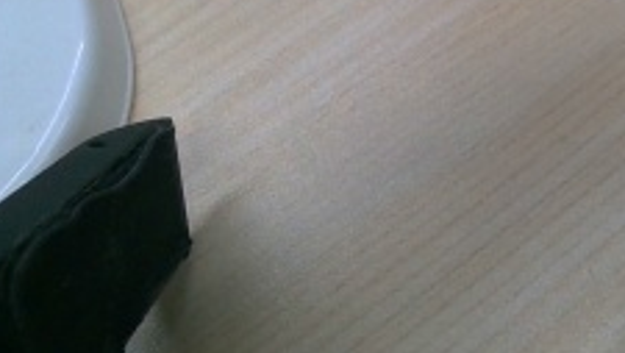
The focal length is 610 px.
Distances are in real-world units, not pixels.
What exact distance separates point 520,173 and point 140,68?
0.075 m

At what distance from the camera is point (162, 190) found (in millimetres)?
88

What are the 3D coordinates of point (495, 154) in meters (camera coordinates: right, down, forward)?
(0.033, -0.004, 0.104)

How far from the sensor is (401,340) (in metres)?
0.097

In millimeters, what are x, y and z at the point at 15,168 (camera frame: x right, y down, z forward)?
(-48, -2, 110)

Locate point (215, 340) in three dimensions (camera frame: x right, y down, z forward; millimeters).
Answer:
(-15, 26, 103)

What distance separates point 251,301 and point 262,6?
58 mm

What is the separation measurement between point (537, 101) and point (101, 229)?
7.4cm

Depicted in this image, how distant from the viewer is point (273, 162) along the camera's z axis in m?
0.111

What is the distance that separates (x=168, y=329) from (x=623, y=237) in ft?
0.249

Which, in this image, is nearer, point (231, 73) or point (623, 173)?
point (623, 173)

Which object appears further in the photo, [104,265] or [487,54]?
[487,54]

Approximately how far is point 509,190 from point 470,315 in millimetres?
22

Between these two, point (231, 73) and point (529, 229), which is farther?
point (231, 73)

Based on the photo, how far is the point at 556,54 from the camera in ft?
0.355

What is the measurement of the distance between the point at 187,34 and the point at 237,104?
0.064 feet

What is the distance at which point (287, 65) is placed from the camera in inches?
4.62

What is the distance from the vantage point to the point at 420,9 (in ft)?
0.382

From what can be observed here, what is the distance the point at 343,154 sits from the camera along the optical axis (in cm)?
10.9

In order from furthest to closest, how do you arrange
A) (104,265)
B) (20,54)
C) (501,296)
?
(20,54), (501,296), (104,265)

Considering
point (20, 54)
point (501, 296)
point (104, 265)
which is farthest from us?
point (20, 54)

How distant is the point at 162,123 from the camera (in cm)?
9.0

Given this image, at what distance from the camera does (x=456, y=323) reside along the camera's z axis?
0.096 meters
